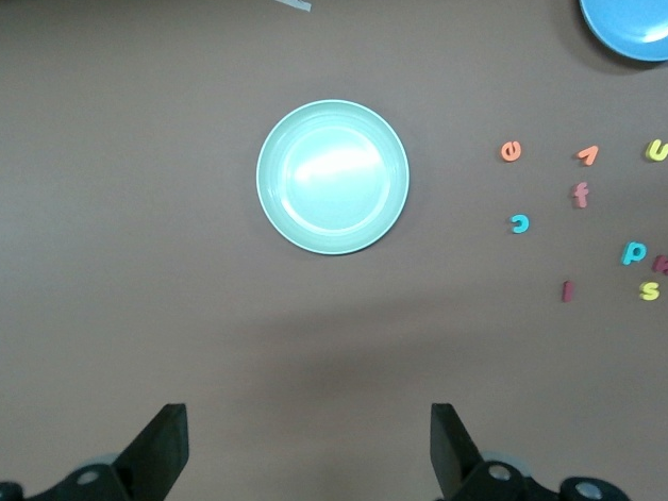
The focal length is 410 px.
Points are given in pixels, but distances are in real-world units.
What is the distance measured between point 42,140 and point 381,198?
0.473 metres

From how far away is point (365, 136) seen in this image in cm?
54.4

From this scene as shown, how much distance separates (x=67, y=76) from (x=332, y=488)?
68.8 centimetres

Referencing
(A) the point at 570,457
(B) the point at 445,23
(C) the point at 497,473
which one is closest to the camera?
(C) the point at 497,473

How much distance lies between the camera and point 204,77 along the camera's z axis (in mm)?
554

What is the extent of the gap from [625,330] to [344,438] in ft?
1.385

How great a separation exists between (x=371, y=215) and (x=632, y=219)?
13.87 inches

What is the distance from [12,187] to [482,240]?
0.656m

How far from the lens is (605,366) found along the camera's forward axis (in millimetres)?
566

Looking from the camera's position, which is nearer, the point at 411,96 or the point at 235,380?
the point at 411,96

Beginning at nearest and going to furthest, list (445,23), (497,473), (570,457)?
(497,473)
(445,23)
(570,457)

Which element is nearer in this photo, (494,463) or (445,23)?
(494,463)

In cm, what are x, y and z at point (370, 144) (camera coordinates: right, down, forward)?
(4.8, -14.0, 54.5)

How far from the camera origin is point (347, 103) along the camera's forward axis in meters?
0.526

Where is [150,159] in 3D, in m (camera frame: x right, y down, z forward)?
(-0.251, -0.125, 0.565)

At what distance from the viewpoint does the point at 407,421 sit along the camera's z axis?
1.909 ft

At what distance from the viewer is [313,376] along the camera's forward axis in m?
0.581

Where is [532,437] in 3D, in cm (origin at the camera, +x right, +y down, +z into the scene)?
(28.3, 26.7, 57.8)

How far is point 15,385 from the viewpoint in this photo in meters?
0.598

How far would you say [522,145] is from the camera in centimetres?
54.7

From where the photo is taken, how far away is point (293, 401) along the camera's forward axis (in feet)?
1.920

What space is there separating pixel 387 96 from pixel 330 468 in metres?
0.529

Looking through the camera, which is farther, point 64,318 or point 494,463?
point 64,318
